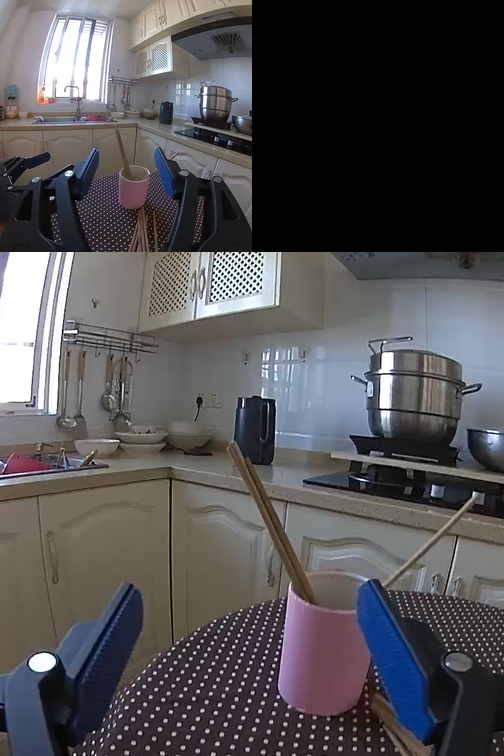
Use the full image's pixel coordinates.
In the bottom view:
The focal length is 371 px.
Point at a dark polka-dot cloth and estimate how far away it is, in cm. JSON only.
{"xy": [215, 751], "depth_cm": 23.1}
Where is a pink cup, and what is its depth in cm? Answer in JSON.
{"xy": [323, 654], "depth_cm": 26.5}
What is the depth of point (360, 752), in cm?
22.8
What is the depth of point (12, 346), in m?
1.180
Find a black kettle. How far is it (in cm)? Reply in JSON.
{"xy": [254, 429], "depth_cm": 122.9}
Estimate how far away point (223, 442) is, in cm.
170.4
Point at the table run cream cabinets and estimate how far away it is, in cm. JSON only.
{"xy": [100, 559], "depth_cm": 94.0}
